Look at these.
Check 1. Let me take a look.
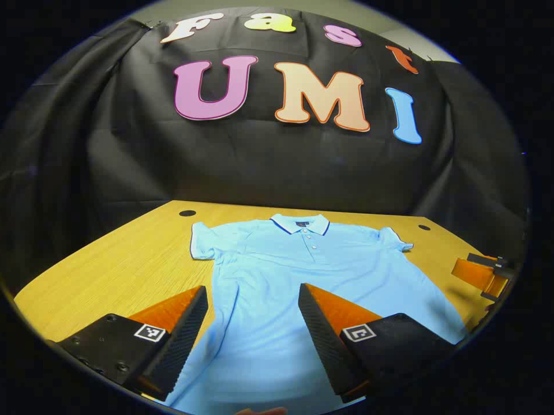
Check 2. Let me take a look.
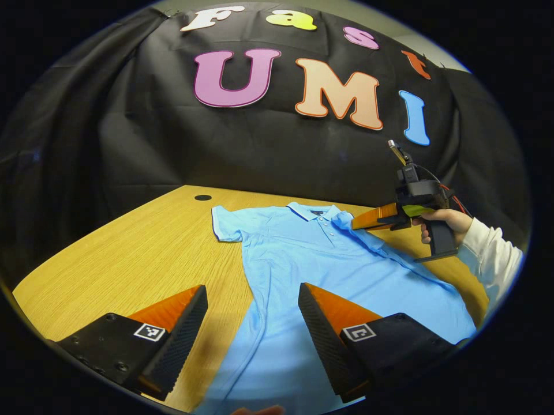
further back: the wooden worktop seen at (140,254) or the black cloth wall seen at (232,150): black cloth wall
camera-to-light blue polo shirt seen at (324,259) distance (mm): 297
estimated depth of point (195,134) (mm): 548
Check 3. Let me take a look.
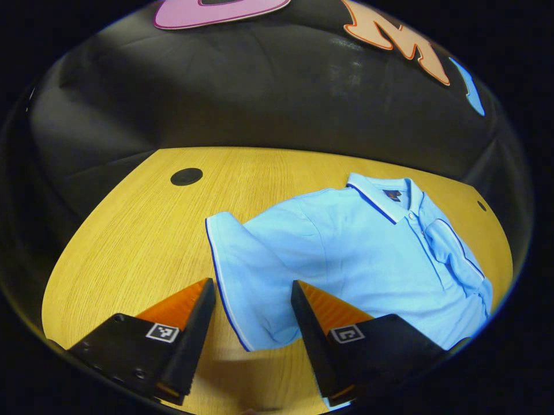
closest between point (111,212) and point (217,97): point (111,212)
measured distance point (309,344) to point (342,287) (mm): 87
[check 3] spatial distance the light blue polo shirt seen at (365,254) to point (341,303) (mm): 101
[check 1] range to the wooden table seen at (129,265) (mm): 230
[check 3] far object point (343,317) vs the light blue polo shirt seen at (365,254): light blue polo shirt seen at (365,254)
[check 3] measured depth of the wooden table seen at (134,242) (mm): 161
